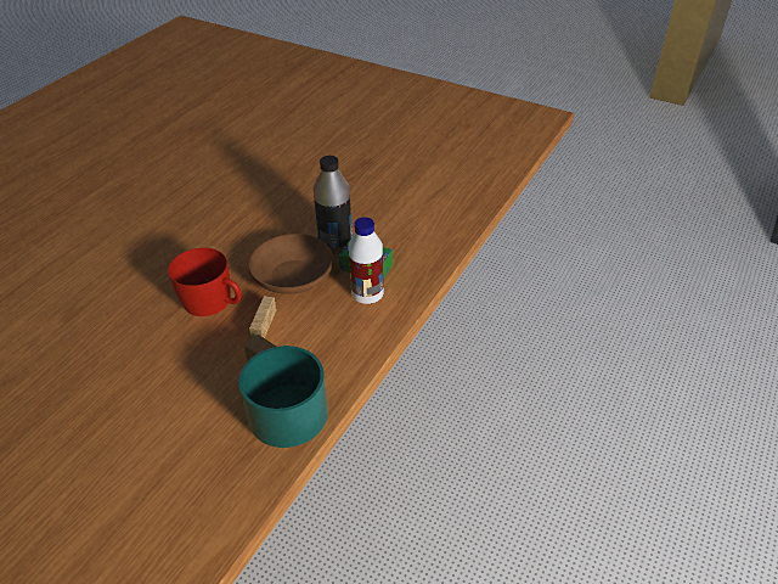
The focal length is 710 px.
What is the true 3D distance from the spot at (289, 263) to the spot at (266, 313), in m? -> Around 0.151 m.
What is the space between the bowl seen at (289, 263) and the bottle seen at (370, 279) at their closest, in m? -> Around 0.038 m.
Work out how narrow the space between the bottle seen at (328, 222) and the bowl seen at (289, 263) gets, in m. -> Around 0.009 m.
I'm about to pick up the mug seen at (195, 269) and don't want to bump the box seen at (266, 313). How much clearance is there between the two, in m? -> Around 0.032 m.
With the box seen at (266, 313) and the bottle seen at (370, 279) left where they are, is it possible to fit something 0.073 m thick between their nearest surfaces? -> Yes.
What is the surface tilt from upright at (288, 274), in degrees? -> Around 90°.
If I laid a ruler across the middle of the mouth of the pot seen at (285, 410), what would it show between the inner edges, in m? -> Around 0.103 m.
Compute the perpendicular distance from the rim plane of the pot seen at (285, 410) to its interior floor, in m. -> Around 0.078 m.
